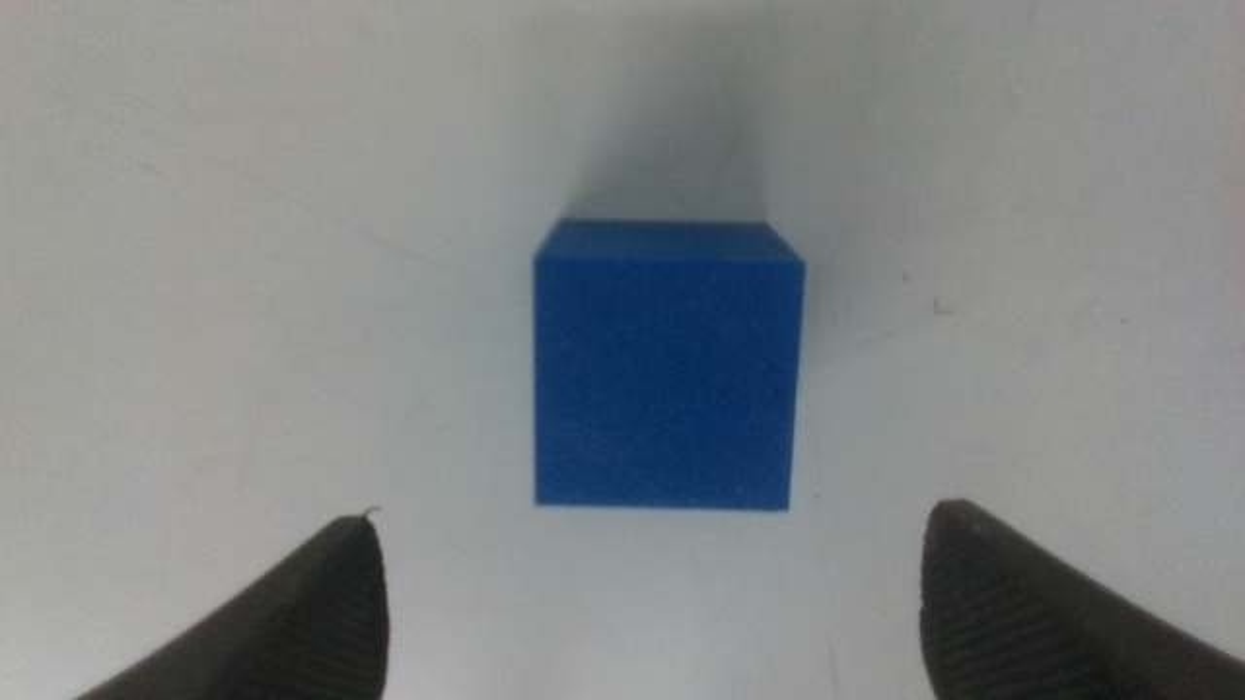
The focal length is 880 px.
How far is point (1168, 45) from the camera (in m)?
0.192
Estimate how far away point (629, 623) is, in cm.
23.3
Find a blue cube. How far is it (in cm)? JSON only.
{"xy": [668, 298], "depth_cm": 15.7}
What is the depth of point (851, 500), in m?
0.223
